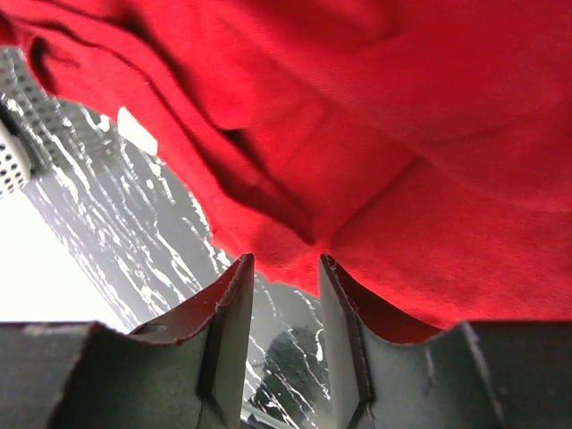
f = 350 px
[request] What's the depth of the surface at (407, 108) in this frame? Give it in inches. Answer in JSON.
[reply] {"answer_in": 3.7}
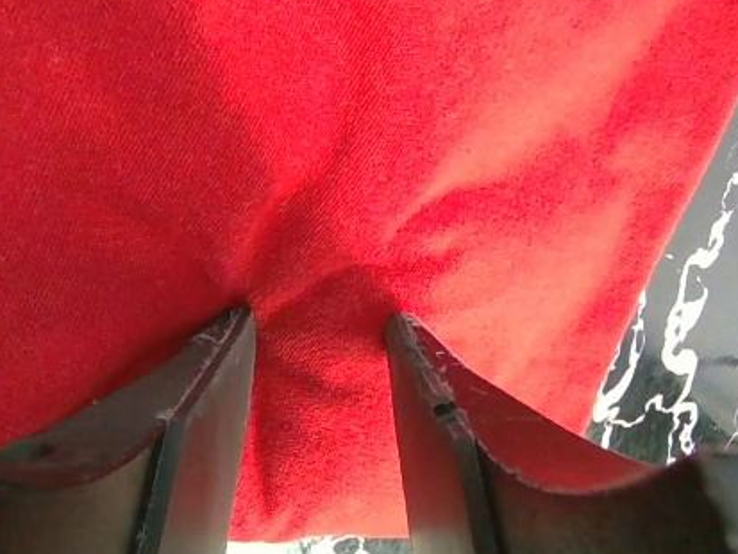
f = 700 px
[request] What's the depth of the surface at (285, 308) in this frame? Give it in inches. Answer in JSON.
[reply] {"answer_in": 5.7}
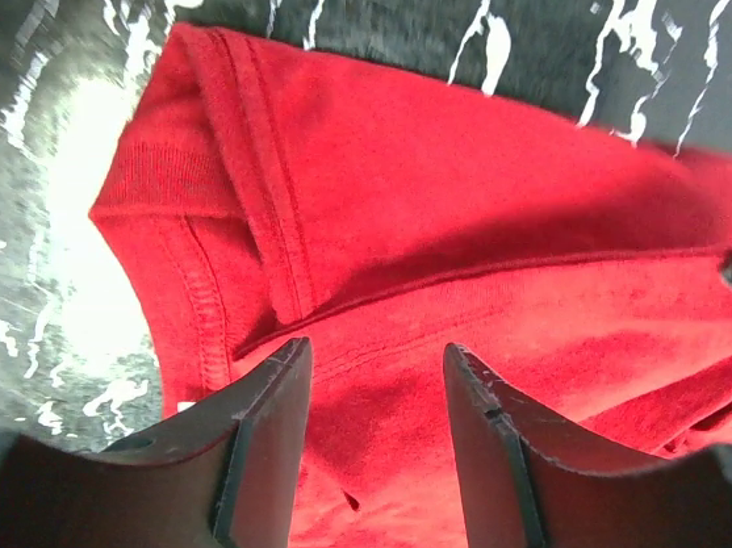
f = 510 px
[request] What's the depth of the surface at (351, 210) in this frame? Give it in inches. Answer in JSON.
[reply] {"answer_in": 6.8}
